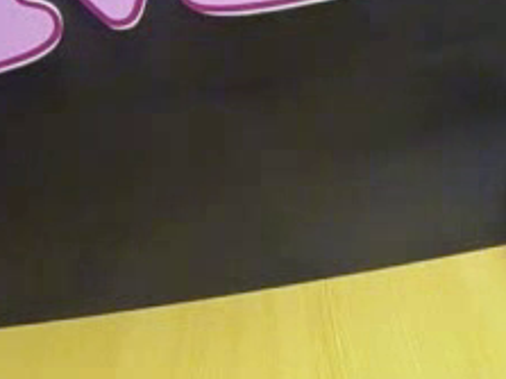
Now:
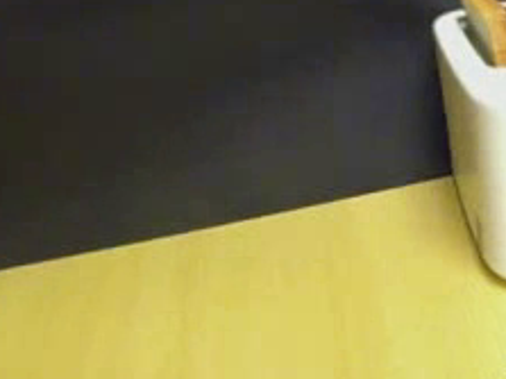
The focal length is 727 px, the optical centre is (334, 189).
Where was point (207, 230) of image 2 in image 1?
[331, 277]
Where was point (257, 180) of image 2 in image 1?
[382, 235]
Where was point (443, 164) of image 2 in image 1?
out of view
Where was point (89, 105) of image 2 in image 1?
[251, 165]
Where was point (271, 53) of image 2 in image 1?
[412, 128]
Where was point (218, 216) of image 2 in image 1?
[343, 265]
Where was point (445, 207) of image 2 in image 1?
out of view
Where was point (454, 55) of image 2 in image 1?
out of view
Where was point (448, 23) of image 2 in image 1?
out of view
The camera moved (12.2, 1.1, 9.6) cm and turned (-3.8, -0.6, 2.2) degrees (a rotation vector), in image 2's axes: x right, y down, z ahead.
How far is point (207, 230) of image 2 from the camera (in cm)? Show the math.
In image 1: (331, 277)
Lens distortion: too large to triangulate
Depth by eye ~ 64.7 cm
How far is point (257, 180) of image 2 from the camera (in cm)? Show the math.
In image 1: (382, 235)
Lens distortion: too large to triangulate
Depth by eye ~ 62.3 cm
